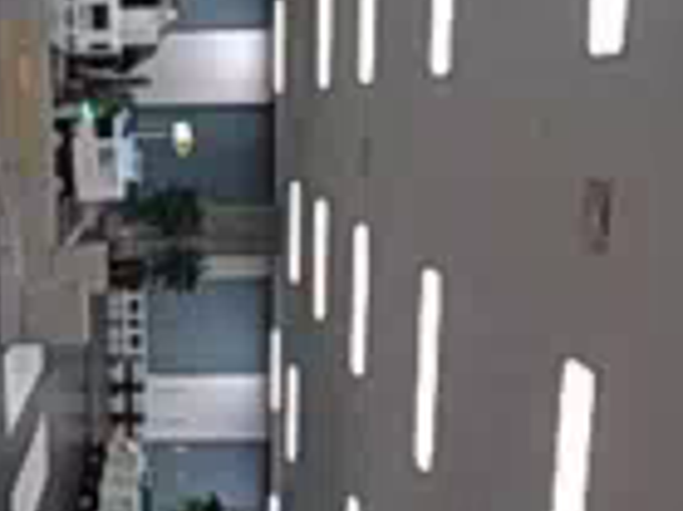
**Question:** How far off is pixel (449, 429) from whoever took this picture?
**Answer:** 20.2ft

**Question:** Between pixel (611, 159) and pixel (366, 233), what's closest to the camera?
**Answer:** pixel (611, 159)

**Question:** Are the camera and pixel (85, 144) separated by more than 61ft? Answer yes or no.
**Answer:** no

